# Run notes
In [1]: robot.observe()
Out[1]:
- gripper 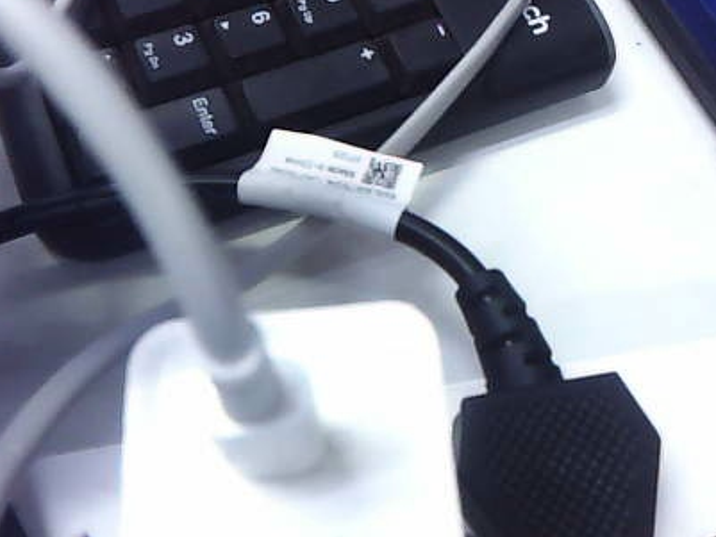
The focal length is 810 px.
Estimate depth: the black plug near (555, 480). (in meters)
0.130 m
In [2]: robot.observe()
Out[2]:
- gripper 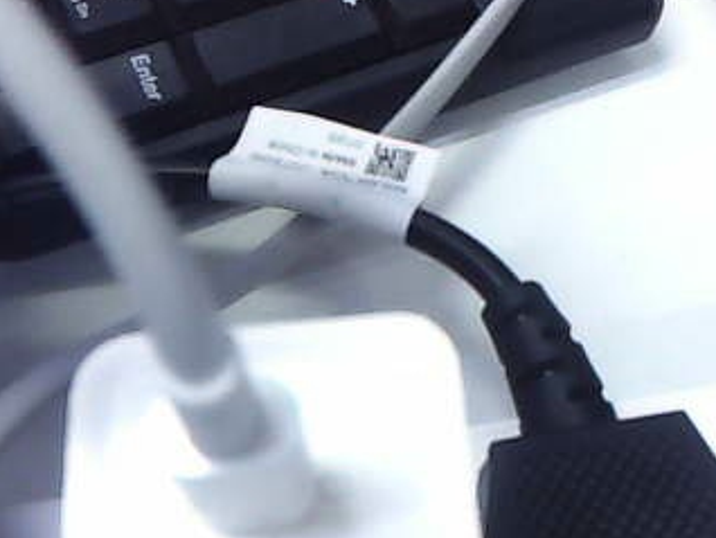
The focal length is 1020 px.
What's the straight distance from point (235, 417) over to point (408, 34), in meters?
0.134 m
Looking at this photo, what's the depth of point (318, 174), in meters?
0.170 m
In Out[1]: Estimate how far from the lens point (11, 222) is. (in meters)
0.182 m
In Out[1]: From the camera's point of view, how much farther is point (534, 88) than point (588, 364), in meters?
0.052 m
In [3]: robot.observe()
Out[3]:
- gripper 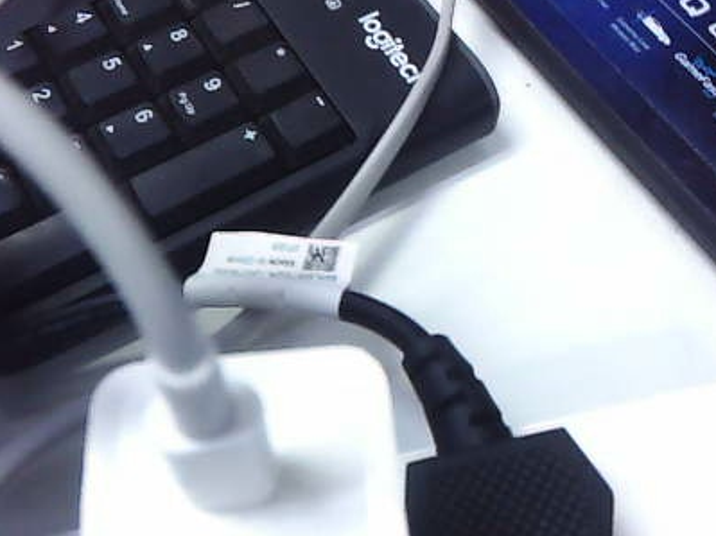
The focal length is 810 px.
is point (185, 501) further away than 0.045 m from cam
yes
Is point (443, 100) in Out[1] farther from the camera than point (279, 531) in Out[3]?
yes
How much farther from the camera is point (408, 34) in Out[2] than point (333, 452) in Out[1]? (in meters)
0.109 m
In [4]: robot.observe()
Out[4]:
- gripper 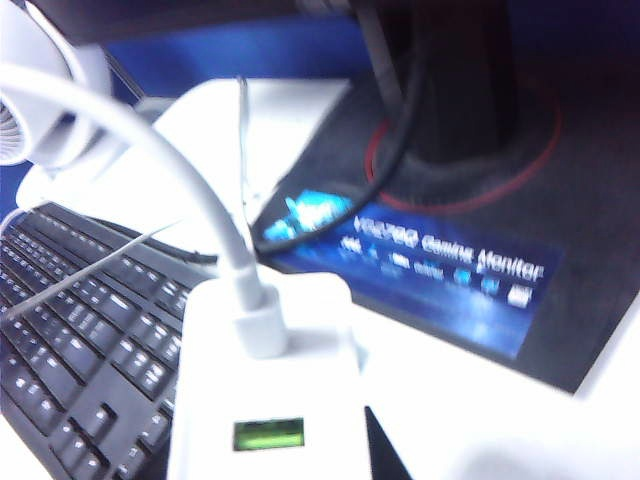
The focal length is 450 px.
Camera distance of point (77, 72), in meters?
0.542 m
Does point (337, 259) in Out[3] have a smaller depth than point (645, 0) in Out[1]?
yes
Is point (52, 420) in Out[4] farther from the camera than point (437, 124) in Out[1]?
yes
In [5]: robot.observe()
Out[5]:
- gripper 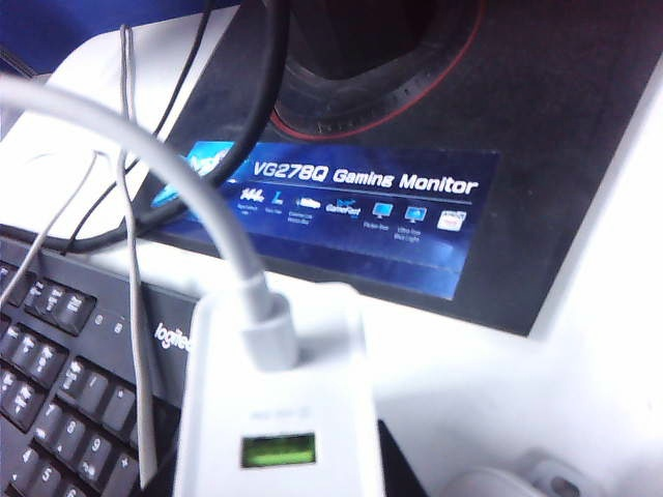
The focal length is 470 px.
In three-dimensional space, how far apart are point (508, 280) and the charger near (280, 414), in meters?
0.093 m
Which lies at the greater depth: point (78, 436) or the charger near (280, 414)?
point (78, 436)
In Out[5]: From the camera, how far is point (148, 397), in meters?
0.178 m
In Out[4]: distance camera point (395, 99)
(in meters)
0.271 m
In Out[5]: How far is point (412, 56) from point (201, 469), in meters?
0.191 m
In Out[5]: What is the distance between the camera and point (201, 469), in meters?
0.077 m
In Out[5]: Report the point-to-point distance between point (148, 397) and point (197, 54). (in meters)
0.262 m
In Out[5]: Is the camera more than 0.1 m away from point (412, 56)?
yes
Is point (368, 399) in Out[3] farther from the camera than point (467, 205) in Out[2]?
no
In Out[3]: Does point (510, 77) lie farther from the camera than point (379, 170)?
yes
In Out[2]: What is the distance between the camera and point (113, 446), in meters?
0.088 m
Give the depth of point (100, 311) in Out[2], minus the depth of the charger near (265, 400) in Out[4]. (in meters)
0.107 m
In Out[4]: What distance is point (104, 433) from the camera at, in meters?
0.257 m
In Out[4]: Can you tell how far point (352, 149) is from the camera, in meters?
0.333 m
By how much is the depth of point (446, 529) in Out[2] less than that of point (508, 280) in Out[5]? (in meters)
0.062 m
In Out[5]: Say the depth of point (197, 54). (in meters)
0.348 m
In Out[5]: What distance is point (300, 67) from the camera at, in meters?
0.249 m
